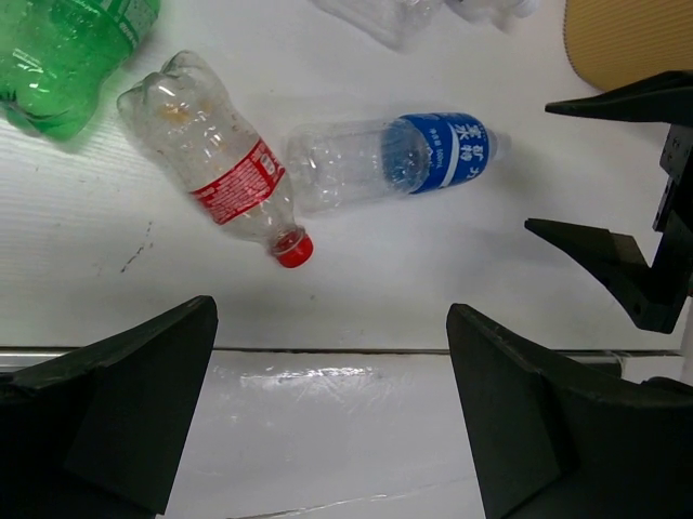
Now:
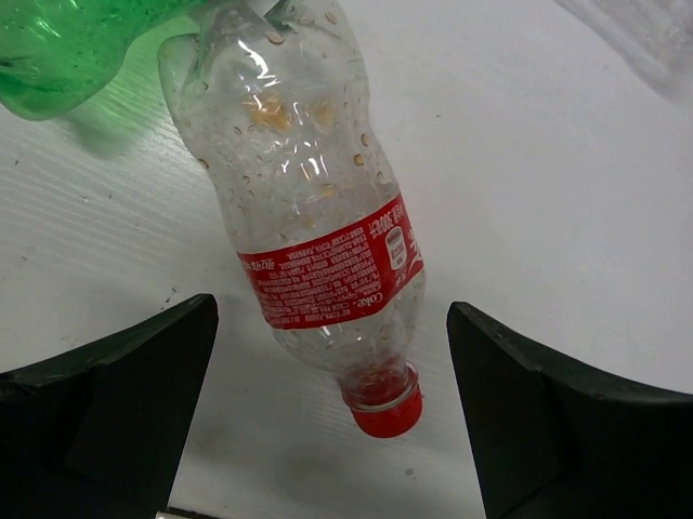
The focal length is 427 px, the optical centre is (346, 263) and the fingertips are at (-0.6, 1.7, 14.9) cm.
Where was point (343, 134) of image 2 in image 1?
[222, 118]
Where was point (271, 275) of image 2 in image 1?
[213, 195]
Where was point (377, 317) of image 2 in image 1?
[270, 199]
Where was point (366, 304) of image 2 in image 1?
[263, 193]
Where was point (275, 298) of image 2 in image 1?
[219, 206]
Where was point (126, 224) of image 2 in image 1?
[111, 191]
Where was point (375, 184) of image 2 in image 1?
[246, 136]
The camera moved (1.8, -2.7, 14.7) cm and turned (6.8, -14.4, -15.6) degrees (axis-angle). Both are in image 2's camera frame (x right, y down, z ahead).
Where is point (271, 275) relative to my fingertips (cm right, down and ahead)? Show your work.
In image 1: (213, 195)
Lens distortion: small
Corrected for the turn = (213, 195) rotated by (-6.8, 14.4, 15.6) degrees = (339, 230)
Parallax in x = 339 - 271 = 68 px
Pixels from centre = 339 - 346 = -7 px
Depth = (focal length * move right - pixels from centre * move ahead) / parallax = (427 * 1.8 - (-7) * 14.7) / 68 = (768.6 - (-102.9)) / 68 = 871.5 / 68 = 12.8 cm
Right of the camera = (x - centre x) * depth / focal length = (271 - 346) * 12.8 / 427 = -2.2 cm
Down from the camera = (y - centre y) * depth / focal length = (275 - 263) * 12.8 / 427 = 0.4 cm
Offset = (right, down, depth) - fingertips = (-2.2, 0.4, 12.8) - (-0.6, 1.7, 14.9) = (-1.6, -1.3, -2.1) cm
Between the fingers? no
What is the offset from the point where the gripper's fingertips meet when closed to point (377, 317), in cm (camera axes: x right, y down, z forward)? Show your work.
In image 1: (270, 199)
Lens distortion: small
Corrected for the turn = (270, 199) rotated by (-6.8, 14.4, 15.6) degrees = (390, 247)
Parallax in y = 247 - 317 = -70 px
Pixels from centre = 247 - 263 = -16 px
Depth = (focal length * move down - pixels from centre * move ahead) / parallax = (427 * (-2.7) - (-16) * 14.7) / (-70) = (-1152.9 - (-235.2)) / (-70) = -917.7 / (-70) = 13.1 cm
Right of the camera = (x - centre x) * depth / focal length = (377 - 346) * 13.1 / 427 = 1.0 cm
Down from the camera = (y - centre y) * depth / focal length = (317 - 263) * 13.1 / 427 = 1.7 cm
Offset = (right, down, depth) - fingertips = (1.0, 1.7, 13.1) - (-0.6, 1.7, 14.9) = (1.6, 0.0, -1.8) cm
Between the fingers? maybe
